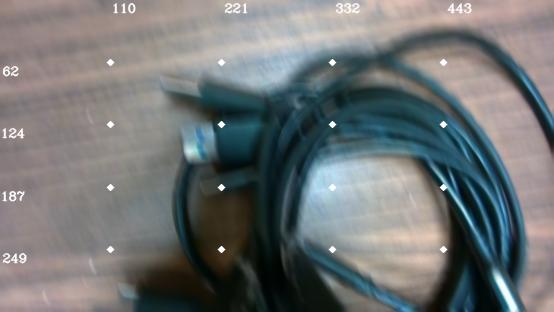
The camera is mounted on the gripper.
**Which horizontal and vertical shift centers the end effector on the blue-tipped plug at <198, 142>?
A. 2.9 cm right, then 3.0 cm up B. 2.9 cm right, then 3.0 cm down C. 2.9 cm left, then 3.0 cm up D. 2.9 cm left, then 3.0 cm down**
C. 2.9 cm left, then 3.0 cm up

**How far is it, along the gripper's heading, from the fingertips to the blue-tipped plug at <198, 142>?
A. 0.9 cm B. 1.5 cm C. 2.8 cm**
C. 2.8 cm

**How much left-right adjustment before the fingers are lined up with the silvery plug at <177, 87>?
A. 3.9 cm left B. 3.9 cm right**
A. 3.9 cm left

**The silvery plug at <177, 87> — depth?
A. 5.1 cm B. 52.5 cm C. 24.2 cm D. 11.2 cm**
D. 11.2 cm

